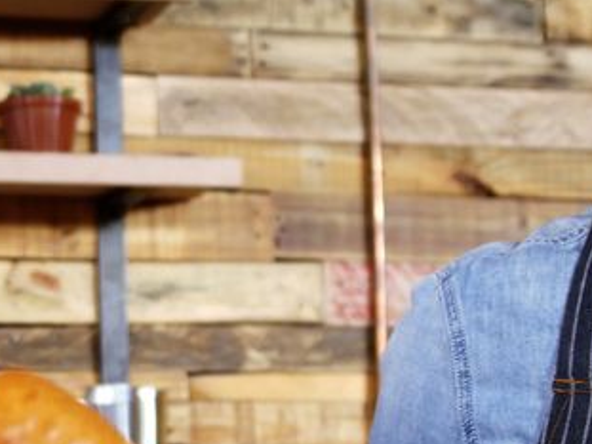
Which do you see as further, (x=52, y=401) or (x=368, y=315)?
(x=368, y=315)

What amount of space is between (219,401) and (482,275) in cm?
191

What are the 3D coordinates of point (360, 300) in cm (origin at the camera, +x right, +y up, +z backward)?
(10, -12, -356)

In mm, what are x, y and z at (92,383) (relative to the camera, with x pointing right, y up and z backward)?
(-309, -246, -3415)

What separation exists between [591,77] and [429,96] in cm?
30

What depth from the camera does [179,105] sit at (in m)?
3.50

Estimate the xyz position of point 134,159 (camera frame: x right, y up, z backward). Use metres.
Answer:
(-0.23, 0.09, -3.19)

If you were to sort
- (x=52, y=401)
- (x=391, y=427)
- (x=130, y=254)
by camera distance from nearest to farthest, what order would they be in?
(x=52, y=401) < (x=391, y=427) < (x=130, y=254)

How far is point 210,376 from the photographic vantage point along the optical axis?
3479 millimetres

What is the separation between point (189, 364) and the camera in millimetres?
3462

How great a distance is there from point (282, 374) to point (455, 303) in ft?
6.37

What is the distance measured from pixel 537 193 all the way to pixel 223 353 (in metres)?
0.60

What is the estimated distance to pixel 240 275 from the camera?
3.51 meters

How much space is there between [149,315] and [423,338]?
1.88 metres

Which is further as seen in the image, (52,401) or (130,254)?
(130,254)

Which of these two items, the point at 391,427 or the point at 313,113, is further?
the point at 313,113

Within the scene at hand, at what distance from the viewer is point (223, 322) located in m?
3.49

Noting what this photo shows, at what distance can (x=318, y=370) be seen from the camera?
3.54m

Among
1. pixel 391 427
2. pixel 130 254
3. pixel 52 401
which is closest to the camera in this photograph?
pixel 52 401

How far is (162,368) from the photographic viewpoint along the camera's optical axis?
3450 millimetres

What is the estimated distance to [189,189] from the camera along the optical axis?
128 inches

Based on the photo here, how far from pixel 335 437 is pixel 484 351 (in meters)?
1.98

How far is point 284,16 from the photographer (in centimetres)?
358
